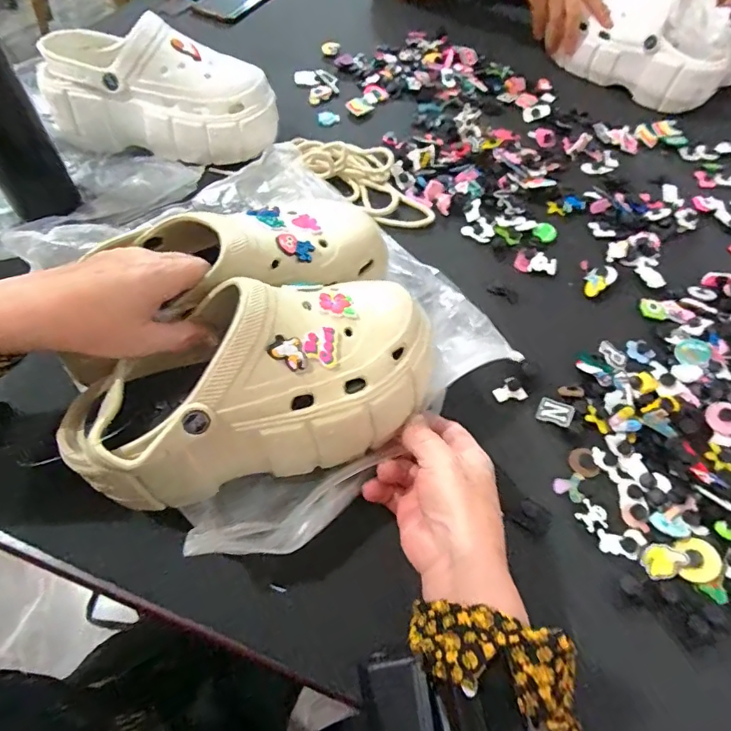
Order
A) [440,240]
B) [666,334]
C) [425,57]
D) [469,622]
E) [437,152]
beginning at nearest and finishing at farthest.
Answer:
[469,622] < [666,334] < [440,240] < [437,152] < [425,57]

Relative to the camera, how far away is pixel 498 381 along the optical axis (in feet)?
1.411

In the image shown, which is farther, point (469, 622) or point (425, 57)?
point (425, 57)

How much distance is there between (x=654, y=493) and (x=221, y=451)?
32.2 centimetres

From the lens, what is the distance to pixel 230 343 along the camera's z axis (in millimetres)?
302

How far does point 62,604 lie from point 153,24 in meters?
1.069

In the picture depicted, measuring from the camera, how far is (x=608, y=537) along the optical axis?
364 mm

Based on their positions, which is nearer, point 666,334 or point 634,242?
point 666,334

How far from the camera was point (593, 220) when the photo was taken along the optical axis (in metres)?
0.546

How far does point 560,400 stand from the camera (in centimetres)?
42.1

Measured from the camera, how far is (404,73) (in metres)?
0.684

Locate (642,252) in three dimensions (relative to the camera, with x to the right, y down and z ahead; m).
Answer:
(0.291, -0.118, 0.522)

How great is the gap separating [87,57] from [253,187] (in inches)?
10.08

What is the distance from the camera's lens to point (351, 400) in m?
0.326

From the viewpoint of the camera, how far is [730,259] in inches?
21.06

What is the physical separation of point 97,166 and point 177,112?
0.120 metres

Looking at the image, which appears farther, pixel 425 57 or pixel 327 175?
pixel 425 57

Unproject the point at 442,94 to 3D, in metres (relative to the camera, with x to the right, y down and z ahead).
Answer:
(0.102, -0.360, 0.660)

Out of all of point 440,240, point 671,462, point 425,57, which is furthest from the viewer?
point 425,57

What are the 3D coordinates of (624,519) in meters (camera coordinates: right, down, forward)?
(0.195, 0.116, 0.374)

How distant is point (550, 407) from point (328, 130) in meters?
0.448

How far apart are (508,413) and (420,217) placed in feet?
0.811

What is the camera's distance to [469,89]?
0.671 m
